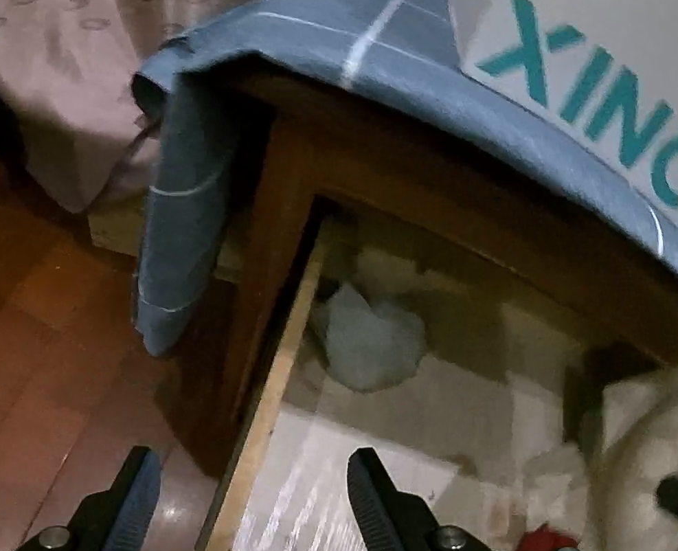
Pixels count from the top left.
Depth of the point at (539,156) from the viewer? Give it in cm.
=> 12.1 centimeters.
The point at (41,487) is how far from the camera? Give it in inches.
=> 14.4 inches.
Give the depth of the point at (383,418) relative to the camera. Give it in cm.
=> 29.3 centimeters.
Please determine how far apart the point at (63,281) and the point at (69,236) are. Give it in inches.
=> 3.4 inches.
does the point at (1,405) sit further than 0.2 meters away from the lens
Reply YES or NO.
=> YES.
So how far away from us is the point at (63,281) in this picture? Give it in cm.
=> 52.7 centimeters.
